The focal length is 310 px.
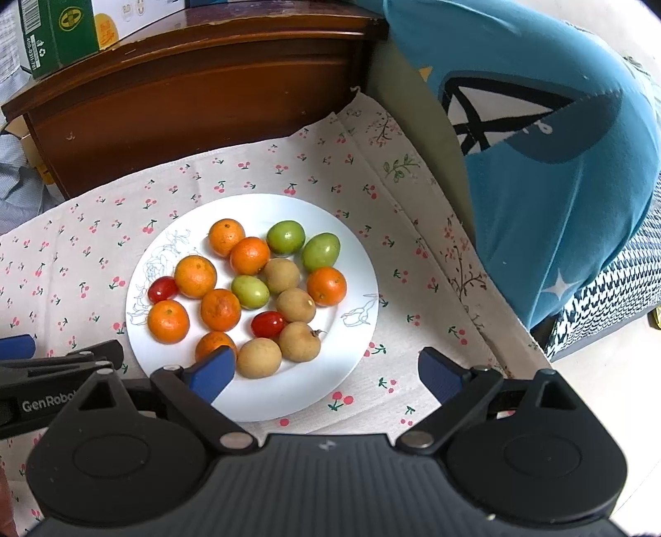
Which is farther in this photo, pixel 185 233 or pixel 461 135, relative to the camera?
pixel 185 233

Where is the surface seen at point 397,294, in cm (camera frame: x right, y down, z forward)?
(5.9, 1.4, 25.4)

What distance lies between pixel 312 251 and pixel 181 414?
18.5cm

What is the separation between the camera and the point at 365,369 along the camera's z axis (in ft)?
0.708

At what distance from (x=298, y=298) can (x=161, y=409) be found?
14.5 cm

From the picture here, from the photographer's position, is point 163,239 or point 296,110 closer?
point 163,239

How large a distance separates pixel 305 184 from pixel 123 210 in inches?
8.16

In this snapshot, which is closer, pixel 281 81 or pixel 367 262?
pixel 367 262

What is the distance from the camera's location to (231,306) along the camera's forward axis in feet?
0.685

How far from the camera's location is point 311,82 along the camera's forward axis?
31.0cm

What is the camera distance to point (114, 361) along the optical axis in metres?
0.150

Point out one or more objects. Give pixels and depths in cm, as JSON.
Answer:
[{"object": "white plate", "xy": [355, 264], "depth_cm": 25.5}]

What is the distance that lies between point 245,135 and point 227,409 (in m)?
0.322

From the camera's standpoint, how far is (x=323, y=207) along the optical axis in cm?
30.6

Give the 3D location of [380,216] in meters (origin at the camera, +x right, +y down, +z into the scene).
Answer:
(0.050, -0.058, 0.282)

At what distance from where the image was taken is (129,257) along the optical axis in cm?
25.3

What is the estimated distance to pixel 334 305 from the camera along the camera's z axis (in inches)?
9.36

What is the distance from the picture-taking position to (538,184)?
0.426ft
